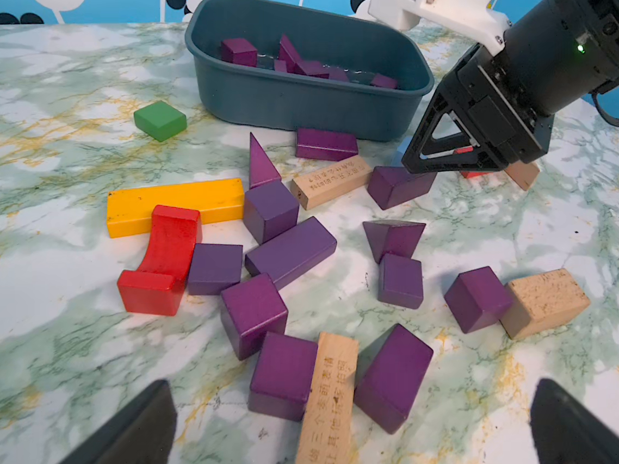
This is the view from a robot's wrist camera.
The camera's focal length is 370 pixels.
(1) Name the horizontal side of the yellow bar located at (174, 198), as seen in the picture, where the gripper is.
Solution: right
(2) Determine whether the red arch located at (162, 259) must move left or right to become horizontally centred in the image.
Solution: right
